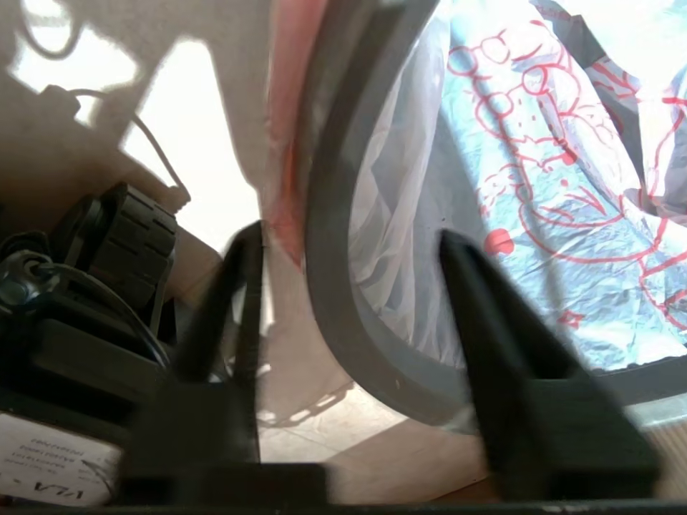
[request] Distance of pixel (374, 489) from the lens?
[reply] ~96.4 cm.
[request] Distance of pixel (345, 463) from the lens?
[reply] ~87.0 cm.
[request] Distance of pixel (300, 347) from the lens?
[reply] ~63.7 cm.
[request] Distance of pixel (204, 151) from the lens?
[reply] ~41.5 cm.
[request] Distance of pixel (131, 22) from the lens?
[reply] ~33.4 cm.
[request] Distance of pixel (384, 481) from the lens?
[reply] ~94.7 cm.
[request] the camera and pixel (167, 61) less than 19 cm apart? Answer yes or no.
[reply] No.
[request] how far is pixel (345, 463) from pixel (131, 22) in real life
[reply] ~79.4 cm.
